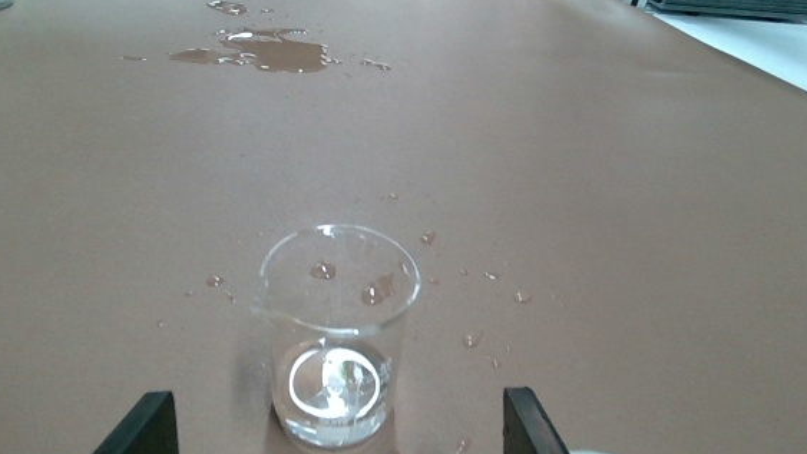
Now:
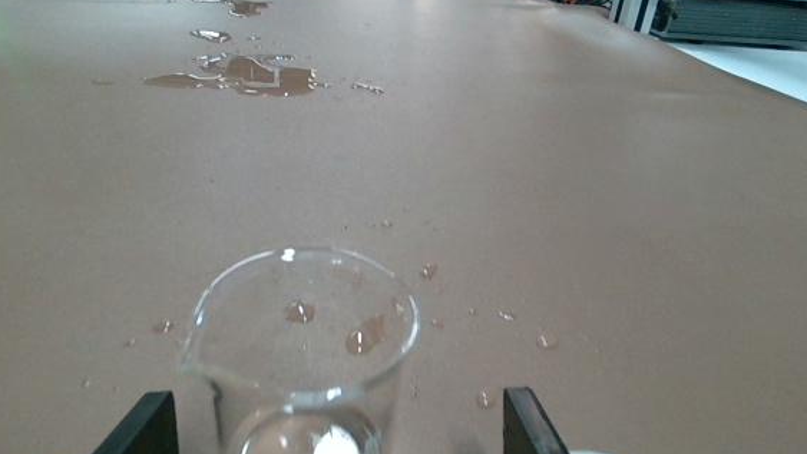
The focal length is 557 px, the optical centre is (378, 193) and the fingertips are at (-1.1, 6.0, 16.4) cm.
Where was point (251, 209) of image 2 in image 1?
[278, 183]
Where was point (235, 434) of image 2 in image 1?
[286, 358]
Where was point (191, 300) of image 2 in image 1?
[236, 260]
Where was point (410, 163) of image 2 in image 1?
[414, 141]
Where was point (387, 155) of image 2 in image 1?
[394, 132]
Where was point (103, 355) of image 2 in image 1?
[169, 303]
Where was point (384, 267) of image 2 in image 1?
[392, 238]
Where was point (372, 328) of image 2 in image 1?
[384, 284]
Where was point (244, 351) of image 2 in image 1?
[290, 301]
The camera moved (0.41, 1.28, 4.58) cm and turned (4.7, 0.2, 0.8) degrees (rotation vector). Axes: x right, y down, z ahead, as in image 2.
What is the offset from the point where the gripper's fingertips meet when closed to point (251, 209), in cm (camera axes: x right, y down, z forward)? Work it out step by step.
Same point in image 1: (278, 183)
Lens distortion: small
Corrected for the turn = (278, 183) rotated by (-4.7, -0.2, -0.8) degrees = (276, 230)
Shift in x = 276 - 251 = 25 px
Pixels from centre = 276 - 378 = -102 px
Depth = (focal length × move right - pixels from centre × move ahead) / shift = (557 × 0.41 - (-102) × 4.58) / 25 = (228.37 - (-467.16)) / 25 = 695.53 / 25 = 27.8 cm
Right of the camera = (x - centre x) × depth / focal length = (251 - 378) × 27.8 / 557 = -6.3 cm
Down from the camera = (y - centre y) × depth / focal length = (209 - 193) × 27.8 / 557 = 0.8 cm
Offset = (right, down, depth) - fingertips = (-6.3, 0.8, 27.8) - (-1.1, 6.0, 16.4) = (-5.2, -5.2, 11.4) cm
If I closed now, would that point be between the fingertips? no
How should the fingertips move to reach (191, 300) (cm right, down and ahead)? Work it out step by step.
Same point in image 1: (236, 260)
Lens distortion: small
Corrected for the turn = (236, 260) rotated by (-4.7, -0.2, -0.8) degrees = (233, 309)
Shift in x = 233 - 191 = 42 px
Pixels from centre = 233 - 378 = -145 px
Depth = (focal length × move right - pixels from centre × move ahead) / shift = (557 × 0.41 - (-145) × 4.58) / 42 = (228.37 - (-664.1)) / 42 = 892.47 / 42 = 21.2 cm
Right of the camera = (x - centre x) × depth / focal length = (191 - 378) × 21.2 / 557 = -7.1 cm
Down from the camera = (y - centre y) × depth / focal length = (300 - 193) × 21.2 / 557 = 4.1 cm
Offset = (right, down, depth) - fingertips = (-7.1, 4.1, 21.2) - (-1.1, 6.0, 16.4) = (-6.0, -1.9, 4.8) cm
If I closed now, would that point be between the fingertips? no
